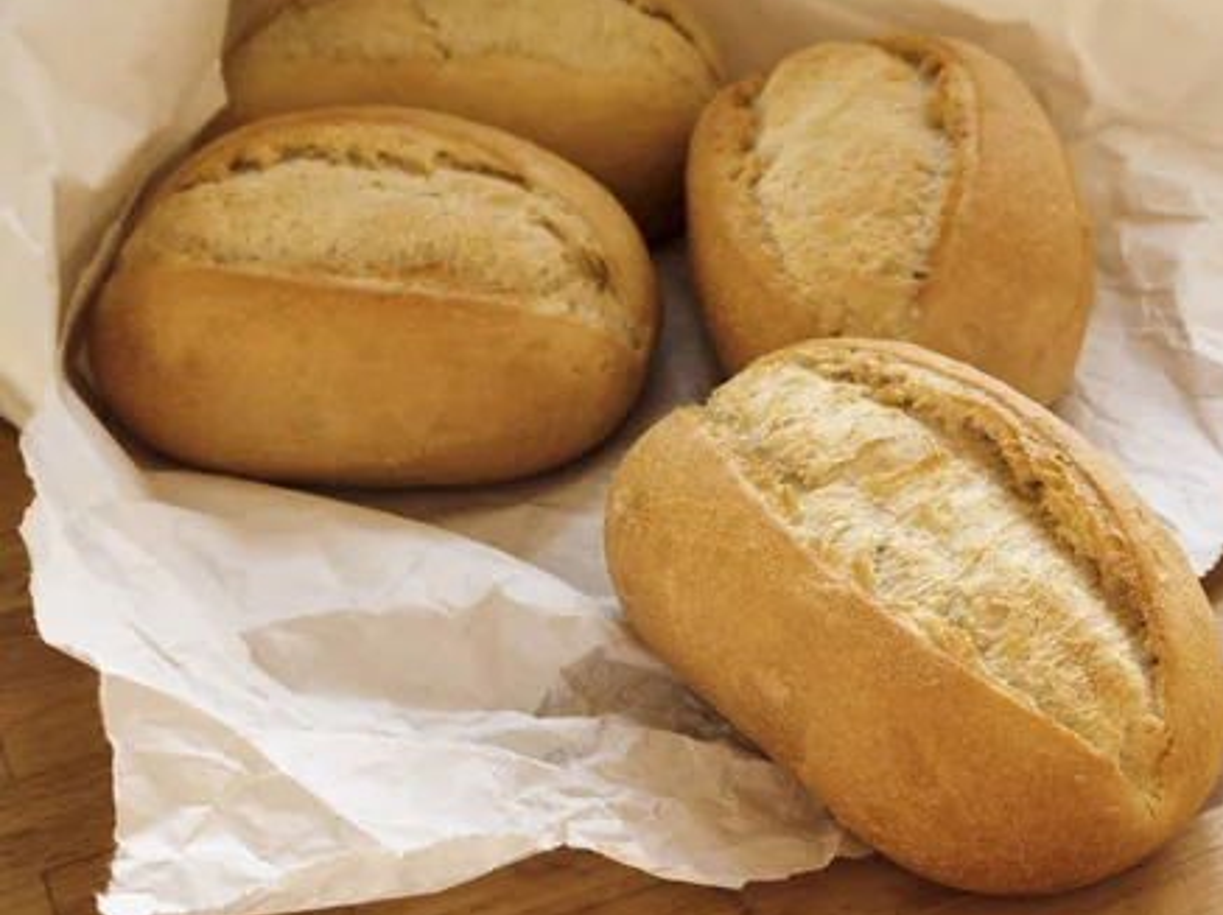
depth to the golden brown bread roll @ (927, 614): 48.1 cm
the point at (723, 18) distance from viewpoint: 64.2 cm
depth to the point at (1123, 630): 48.5 cm
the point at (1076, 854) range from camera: 47.4 cm
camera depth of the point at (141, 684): 47.8 cm
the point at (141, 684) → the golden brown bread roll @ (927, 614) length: 12.9 cm
